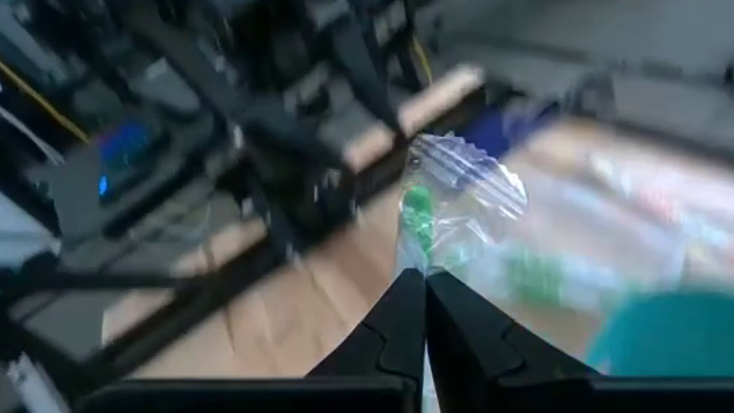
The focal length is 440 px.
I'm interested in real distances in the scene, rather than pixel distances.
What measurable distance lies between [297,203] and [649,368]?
1.459ft

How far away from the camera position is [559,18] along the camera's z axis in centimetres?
277.6

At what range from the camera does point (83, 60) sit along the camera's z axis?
306.8 centimetres

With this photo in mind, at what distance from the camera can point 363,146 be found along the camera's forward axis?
0.745m

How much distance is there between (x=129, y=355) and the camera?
1.933 feet

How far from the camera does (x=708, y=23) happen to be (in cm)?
206.8

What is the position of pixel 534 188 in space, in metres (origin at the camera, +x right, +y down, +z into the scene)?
(0.200, -0.021, 0.516)

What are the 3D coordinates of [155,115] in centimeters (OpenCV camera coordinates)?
(-52.8, -22.7, 111.9)

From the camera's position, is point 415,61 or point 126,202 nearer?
point 126,202

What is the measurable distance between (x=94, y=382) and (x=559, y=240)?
1.947 ft

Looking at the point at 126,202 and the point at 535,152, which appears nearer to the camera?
the point at 535,152

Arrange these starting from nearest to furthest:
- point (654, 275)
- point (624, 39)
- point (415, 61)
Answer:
point (654, 275), point (624, 39), point (415, 61)

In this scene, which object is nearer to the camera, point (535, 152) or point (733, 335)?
point (733, 335)

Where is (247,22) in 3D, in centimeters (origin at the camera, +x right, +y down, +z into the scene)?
(-7.2, -11.1, 26.8)

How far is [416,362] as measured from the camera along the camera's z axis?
0.203 feet

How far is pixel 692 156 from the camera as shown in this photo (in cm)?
44.8

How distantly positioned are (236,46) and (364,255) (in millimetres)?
338

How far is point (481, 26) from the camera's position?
3199 millimetres

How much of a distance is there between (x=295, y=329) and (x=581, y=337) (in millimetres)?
308

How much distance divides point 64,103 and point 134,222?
2.790 m

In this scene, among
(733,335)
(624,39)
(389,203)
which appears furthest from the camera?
(624,39)

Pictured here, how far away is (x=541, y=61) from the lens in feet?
8.099

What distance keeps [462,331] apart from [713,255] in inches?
15.94
